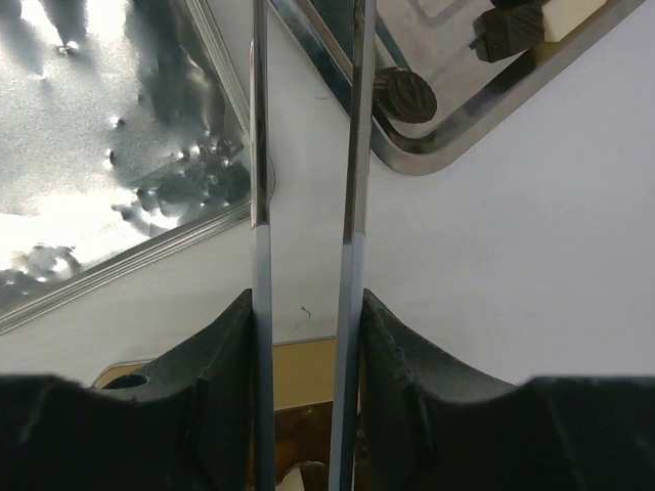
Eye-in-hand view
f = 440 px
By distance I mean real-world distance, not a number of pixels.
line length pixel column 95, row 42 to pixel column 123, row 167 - 56 mm.
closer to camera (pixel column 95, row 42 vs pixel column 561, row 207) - Pixel column 95, row 42.
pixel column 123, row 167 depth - 212 mm.
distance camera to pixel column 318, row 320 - 271 mm.
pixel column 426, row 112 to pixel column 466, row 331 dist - 154 mm.
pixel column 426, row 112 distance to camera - 236 mm.
